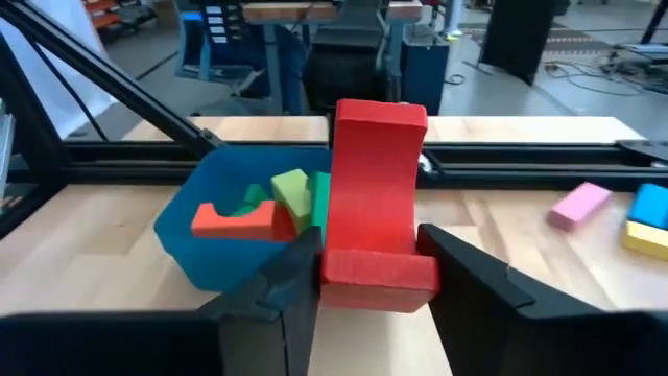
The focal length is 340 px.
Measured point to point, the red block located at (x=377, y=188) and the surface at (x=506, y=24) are 137.9 inches apart.
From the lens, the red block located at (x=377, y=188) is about 4.4 inches away.
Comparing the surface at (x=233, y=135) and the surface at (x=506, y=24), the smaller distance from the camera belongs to the surface at (x=233, y=135).
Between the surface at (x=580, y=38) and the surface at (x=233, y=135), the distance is 180.3 inches.
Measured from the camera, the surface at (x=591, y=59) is 126.7 inches away.
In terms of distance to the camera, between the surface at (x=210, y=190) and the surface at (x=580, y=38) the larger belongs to the surface at (x=580, y=38).
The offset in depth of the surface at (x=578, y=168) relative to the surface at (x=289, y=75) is -55.5 inches.
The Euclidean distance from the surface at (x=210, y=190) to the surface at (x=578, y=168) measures 15.4 inches.
